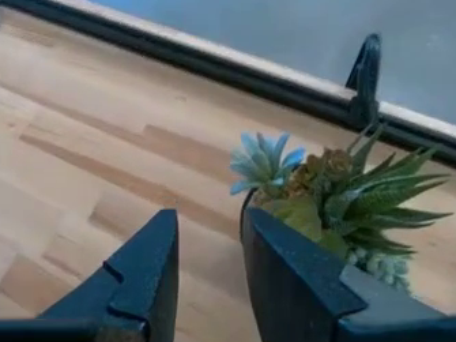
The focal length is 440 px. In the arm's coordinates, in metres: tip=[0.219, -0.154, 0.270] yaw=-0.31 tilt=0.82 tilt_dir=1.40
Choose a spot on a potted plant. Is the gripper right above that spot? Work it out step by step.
Potted plant: pixel (335, 192)
Spot straight below the gripper: (240, 323)
Offset right in the picture: about 0.071 m
Offset up in the picture: about 0.074 m
Picture right, in the arm's axes = (cos(yaw), sin(yaw)) = (cos(-0.31), sin(-0.31)) = (0.952, -0.305)
Picture up, in the arm's axes = (-sin(yaw), cos(yaw)) = (0.305, 0.952)
Move = offset right * picture right + offset up * picture up = 0.071 * (0.952, -0.305) + 0.074 * (0.305, 0.952) = (0.090, 0.049) m
Goal = tip + move = (0.219, -0.154) + (0.090, 0.049) = (0.309, -0.105) m
Distance to move = sqrt(0.090^2 + 0.049^2) = 0.102 m
Lined up (within 0.02 m)? 0.102 >= 0.02, so no
